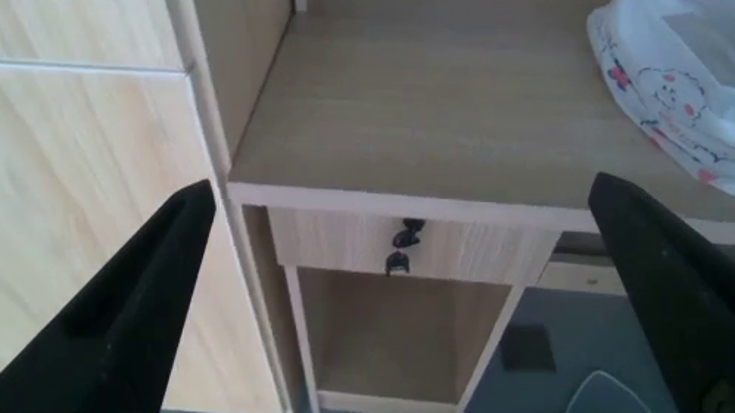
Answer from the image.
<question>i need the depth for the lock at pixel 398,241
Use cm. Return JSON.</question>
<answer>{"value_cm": 44.4}</answer>
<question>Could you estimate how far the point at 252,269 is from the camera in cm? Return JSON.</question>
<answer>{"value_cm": 53.5}</answer>
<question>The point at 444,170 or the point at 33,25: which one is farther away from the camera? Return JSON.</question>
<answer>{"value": "point at 444,170"}</answer>
